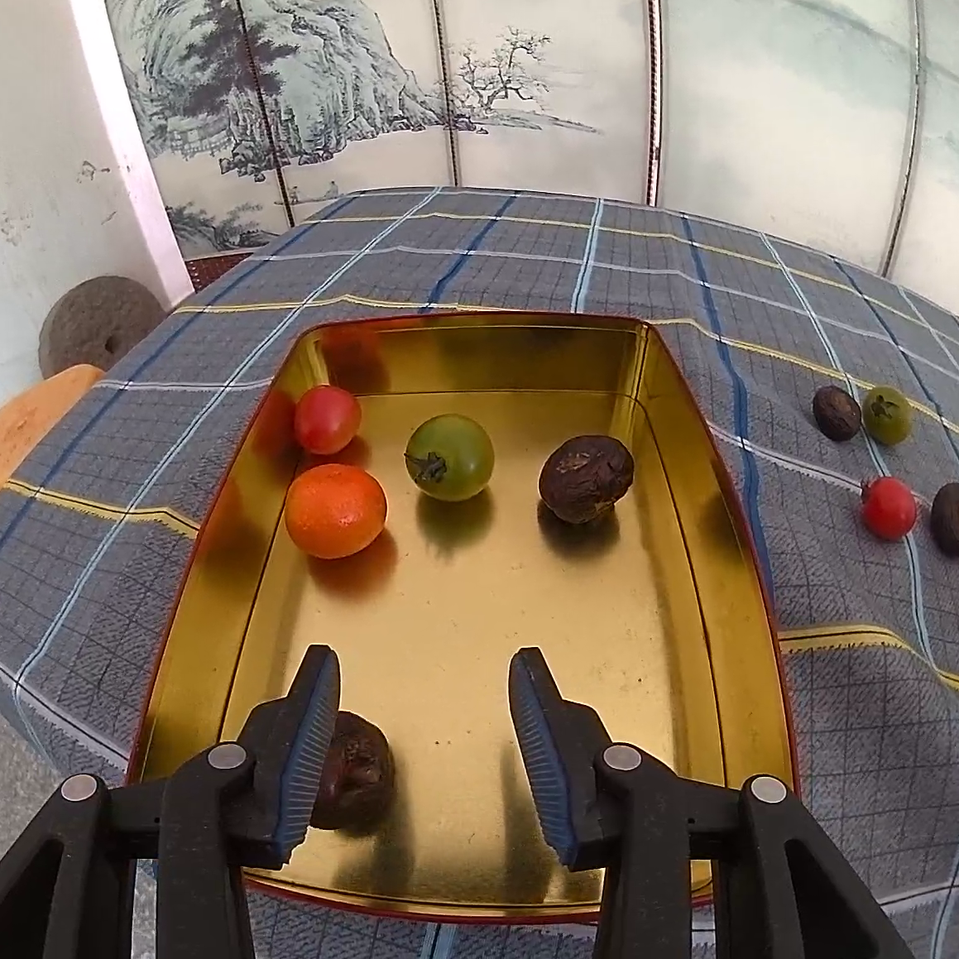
**Which would survive longer if the image were gradually cropped from the left: the green tomato at column 450, row 456 or the round stone?**
the green tomato

**If this photo were printed on thin paper, held up to a light and viewed from the back, on which side would the round stone be: right or left?**
right

**Does moving the gold-lined tin at column 692, row 547 to the image centre require decreasing its x-coordinate?**
yes

**Does moving the red tomato at column 326, row 419 rightward, as the camera sees it, eat into the gap between it and the dark wrinkled fruit at column 587, row 478?**
yes

